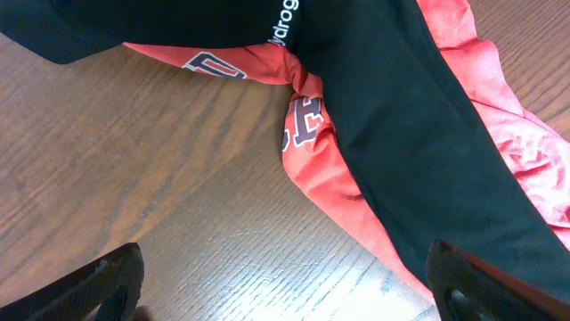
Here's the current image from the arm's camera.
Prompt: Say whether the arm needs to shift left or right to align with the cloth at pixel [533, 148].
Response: Right

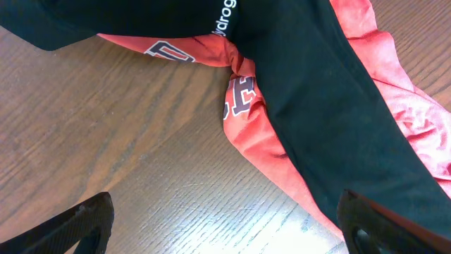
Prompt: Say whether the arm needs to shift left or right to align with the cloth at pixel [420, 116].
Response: Right

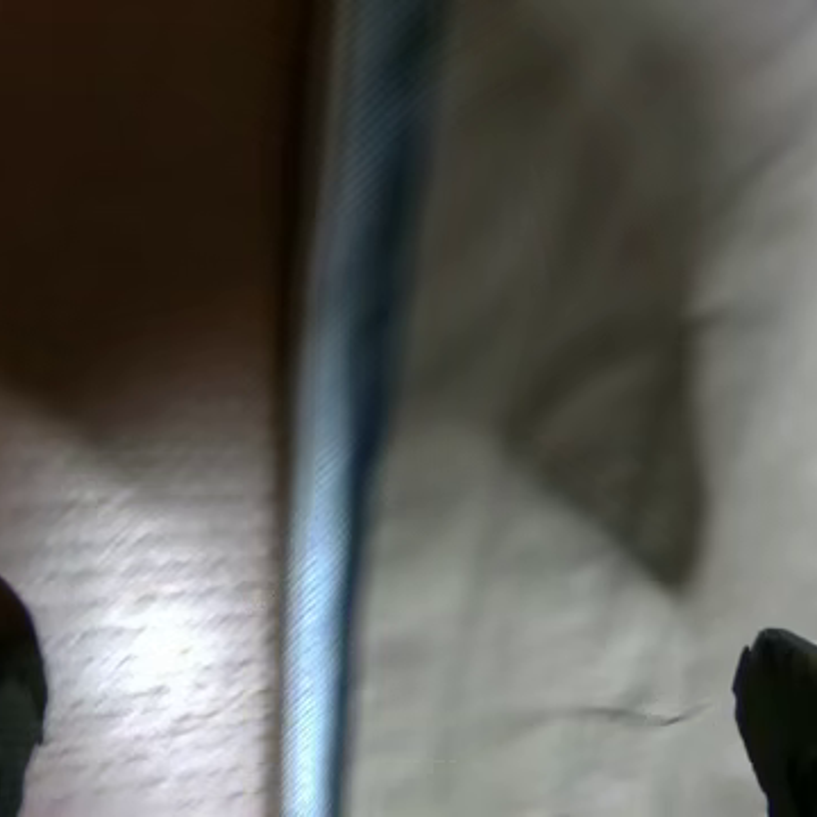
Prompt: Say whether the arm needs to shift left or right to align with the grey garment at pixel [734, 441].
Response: Right

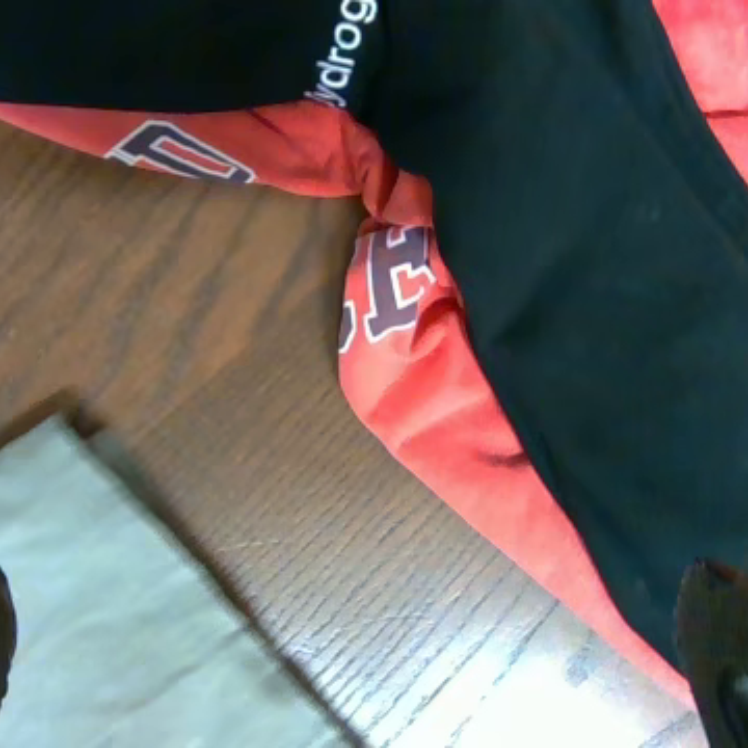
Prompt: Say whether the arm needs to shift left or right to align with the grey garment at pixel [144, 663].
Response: Left

